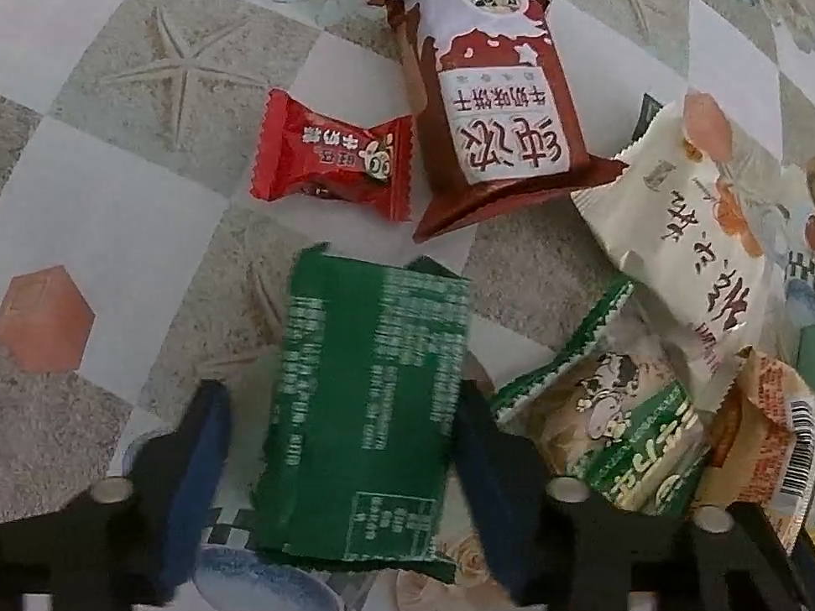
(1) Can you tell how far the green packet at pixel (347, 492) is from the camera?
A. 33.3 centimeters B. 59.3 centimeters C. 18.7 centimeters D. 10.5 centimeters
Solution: D
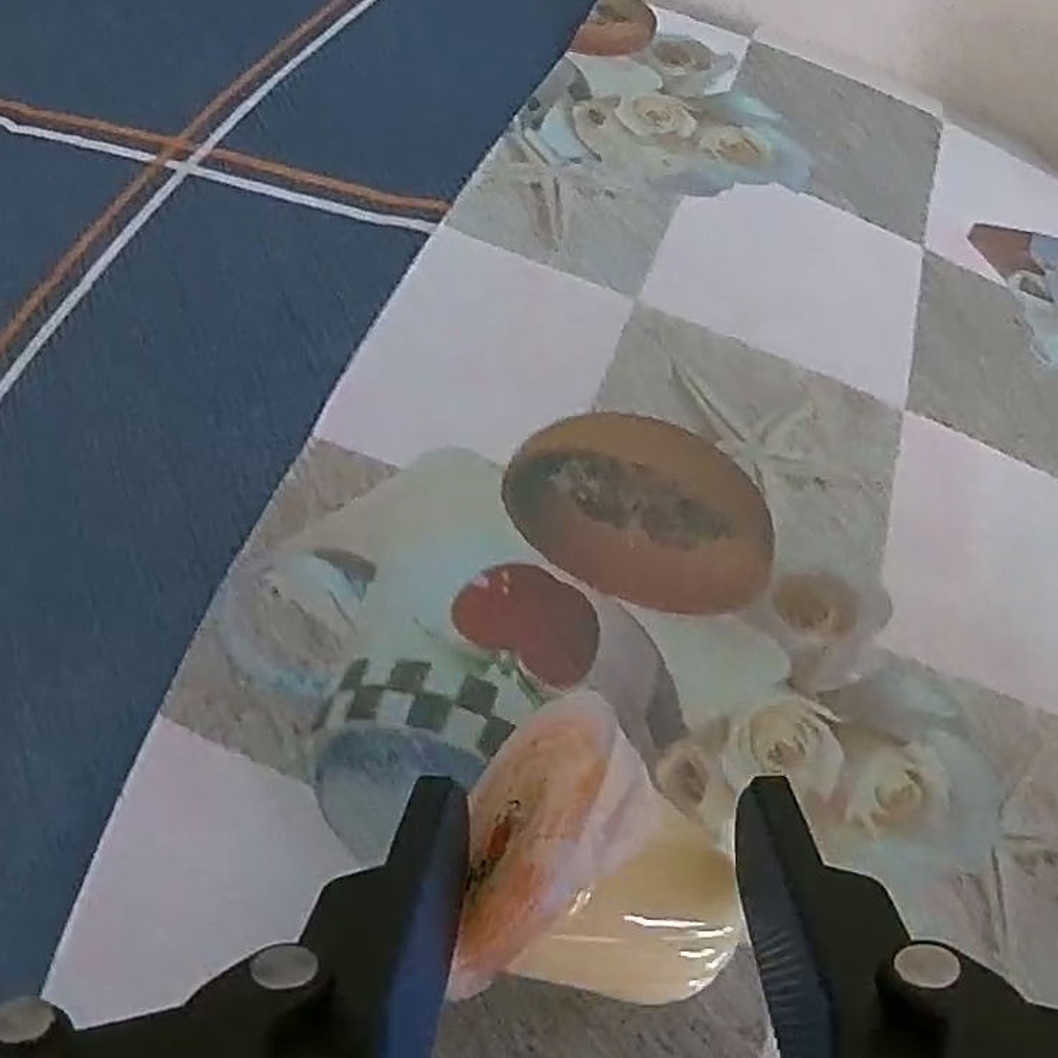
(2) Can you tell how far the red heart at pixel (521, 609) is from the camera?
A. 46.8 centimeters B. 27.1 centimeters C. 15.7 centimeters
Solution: C
